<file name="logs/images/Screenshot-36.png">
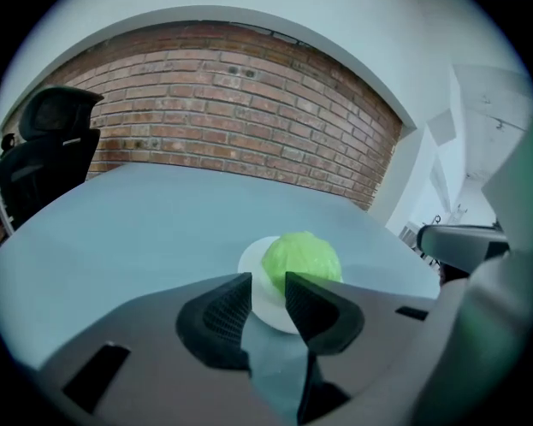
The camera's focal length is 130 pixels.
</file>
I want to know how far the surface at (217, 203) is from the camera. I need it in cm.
30.8cm

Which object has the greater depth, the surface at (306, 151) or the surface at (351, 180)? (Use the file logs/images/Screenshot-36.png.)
the surface at (351, 180)

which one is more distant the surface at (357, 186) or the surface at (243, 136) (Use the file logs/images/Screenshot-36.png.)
the surface at (357, 186)

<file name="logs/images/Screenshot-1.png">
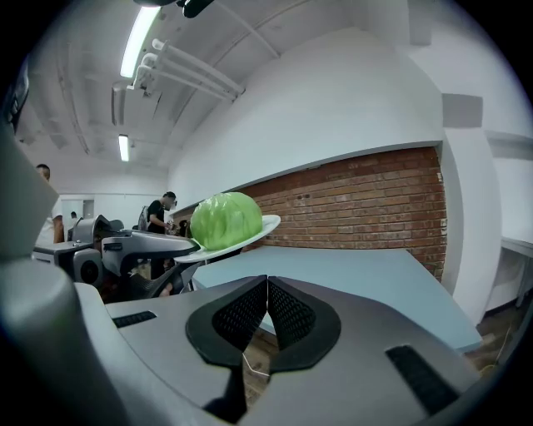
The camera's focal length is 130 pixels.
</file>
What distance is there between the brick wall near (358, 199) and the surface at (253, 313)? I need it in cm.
96.4cm

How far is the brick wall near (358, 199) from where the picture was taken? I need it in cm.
77.6cm

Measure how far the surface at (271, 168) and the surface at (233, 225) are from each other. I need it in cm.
102.0cm

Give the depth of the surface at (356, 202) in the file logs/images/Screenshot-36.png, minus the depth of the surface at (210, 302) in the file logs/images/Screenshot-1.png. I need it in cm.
74.0cm

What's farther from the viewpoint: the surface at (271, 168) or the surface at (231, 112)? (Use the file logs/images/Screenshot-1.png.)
the surface at (231, 112)

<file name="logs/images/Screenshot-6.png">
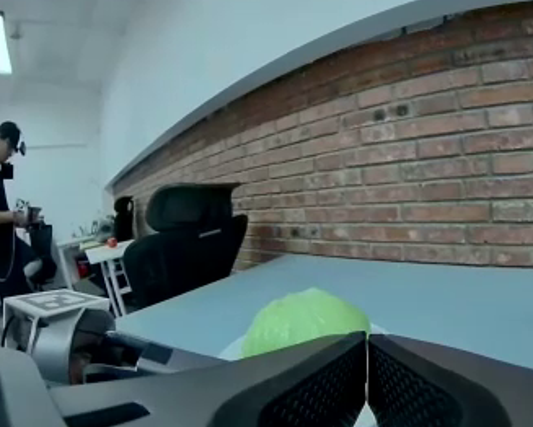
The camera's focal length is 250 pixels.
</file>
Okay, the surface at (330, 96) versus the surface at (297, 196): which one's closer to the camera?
the surface at (330, 96)

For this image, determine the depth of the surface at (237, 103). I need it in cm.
111.9cm

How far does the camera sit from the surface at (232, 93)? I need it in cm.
99.0cm

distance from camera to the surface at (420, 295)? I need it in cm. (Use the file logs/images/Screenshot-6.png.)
41.8cm

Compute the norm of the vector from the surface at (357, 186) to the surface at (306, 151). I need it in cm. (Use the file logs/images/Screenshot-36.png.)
46.0cm

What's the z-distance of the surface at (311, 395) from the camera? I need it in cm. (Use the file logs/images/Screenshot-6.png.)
7.2cm

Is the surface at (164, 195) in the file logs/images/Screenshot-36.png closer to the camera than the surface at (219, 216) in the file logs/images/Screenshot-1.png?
nope

